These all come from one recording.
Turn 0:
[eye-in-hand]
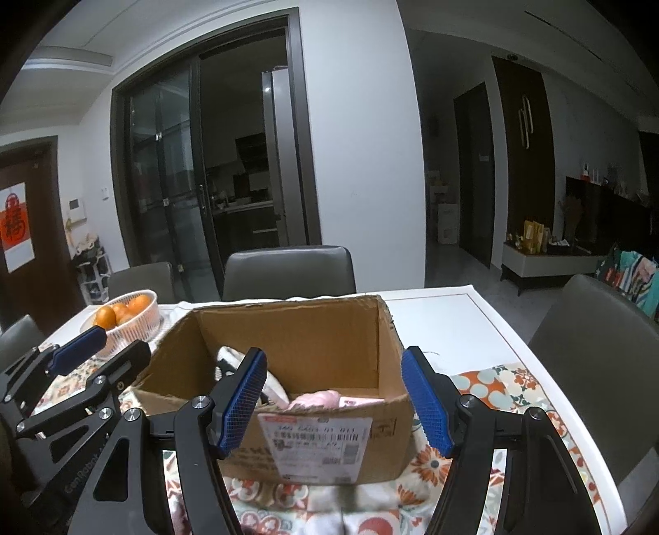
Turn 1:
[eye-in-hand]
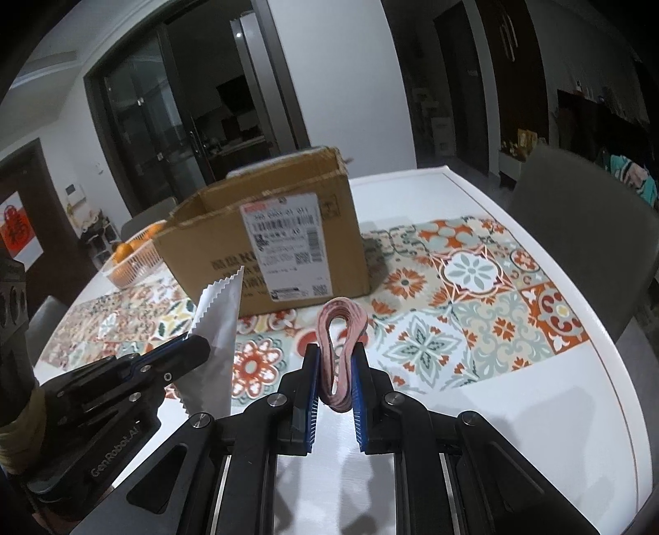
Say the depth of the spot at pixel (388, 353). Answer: approximately 23.5 cm
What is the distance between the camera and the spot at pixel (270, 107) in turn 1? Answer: approximately 125.3 cm
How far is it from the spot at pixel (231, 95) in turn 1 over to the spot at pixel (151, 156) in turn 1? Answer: approximately 206.6 cm
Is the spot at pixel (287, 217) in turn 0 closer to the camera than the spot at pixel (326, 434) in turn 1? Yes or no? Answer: no
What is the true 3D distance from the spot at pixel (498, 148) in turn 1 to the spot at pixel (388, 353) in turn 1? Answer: approximately 258.9 cm
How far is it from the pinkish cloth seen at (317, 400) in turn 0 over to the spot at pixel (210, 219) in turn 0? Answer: approximately 155.5 cm
